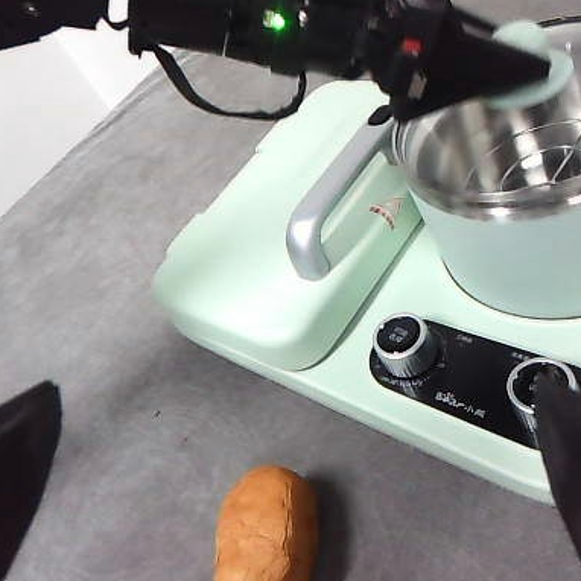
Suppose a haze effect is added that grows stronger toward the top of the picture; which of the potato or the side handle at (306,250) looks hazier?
The side handle

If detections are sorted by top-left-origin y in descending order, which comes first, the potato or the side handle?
The potato

